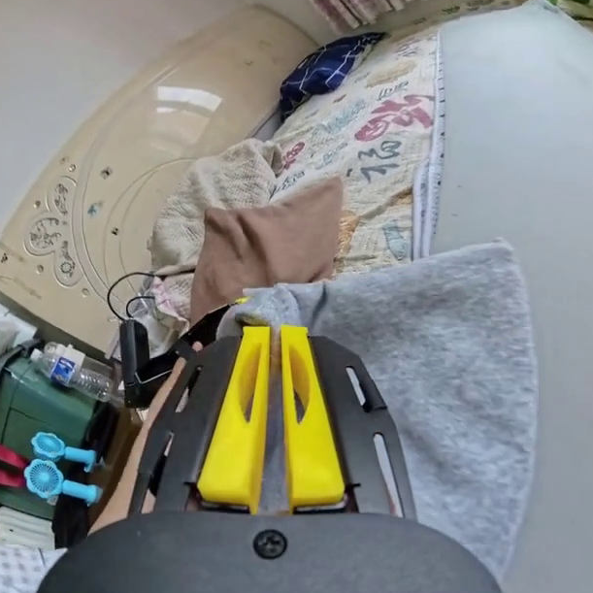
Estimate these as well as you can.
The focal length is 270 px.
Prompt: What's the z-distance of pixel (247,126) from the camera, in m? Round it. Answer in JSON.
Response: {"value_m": 1.23}

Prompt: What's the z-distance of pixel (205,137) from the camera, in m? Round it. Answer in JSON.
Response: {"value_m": 1.12}

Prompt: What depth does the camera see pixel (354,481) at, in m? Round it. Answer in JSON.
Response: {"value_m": 0.06}

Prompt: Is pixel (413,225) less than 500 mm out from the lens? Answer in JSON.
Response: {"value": true}

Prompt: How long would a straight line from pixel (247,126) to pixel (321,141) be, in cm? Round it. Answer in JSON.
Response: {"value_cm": 72}

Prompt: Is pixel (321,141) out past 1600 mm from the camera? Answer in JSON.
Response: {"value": false}

